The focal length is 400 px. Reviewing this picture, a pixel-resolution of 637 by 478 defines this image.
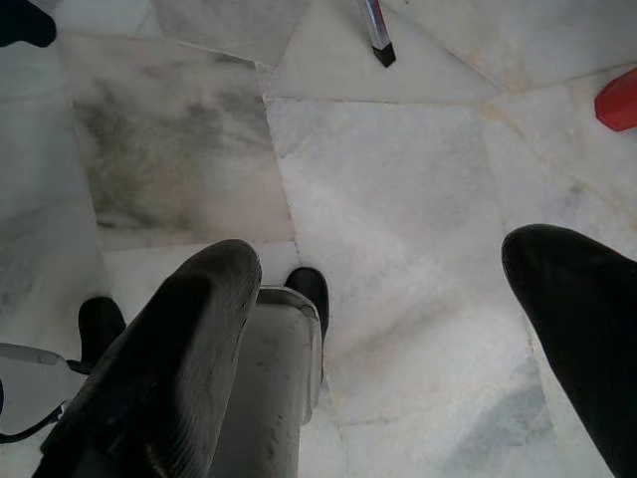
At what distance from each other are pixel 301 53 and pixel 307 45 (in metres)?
0.015

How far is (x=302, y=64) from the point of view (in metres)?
0.617

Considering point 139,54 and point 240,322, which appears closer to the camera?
point 240,322

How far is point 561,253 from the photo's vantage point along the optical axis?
0.269 feet

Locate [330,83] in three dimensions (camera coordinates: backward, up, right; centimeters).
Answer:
(-61.6, 23.5, 2.2)

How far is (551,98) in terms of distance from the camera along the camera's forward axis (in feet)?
1.995

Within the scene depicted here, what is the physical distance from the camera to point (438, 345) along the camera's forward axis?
61.6 centimetres

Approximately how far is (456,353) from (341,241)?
0.246 metres

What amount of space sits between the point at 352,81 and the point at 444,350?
1.434ft

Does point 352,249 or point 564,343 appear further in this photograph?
point 352,249

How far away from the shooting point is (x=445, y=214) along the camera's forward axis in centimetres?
61.4

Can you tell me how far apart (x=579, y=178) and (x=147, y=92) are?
2.243ft

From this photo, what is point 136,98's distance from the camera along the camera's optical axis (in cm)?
62.8

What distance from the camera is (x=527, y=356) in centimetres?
61.5

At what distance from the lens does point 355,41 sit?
613 millimetres

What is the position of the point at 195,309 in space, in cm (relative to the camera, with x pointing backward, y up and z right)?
(-6.6, -1.2, -2.0)

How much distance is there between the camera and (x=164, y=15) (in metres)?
0.626

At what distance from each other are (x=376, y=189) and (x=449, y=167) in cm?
11.6

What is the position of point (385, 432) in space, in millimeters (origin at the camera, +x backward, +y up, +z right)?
(-620, -305, 107)

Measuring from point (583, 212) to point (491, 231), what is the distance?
14.6 cm

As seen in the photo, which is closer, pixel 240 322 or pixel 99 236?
pixel 240 322
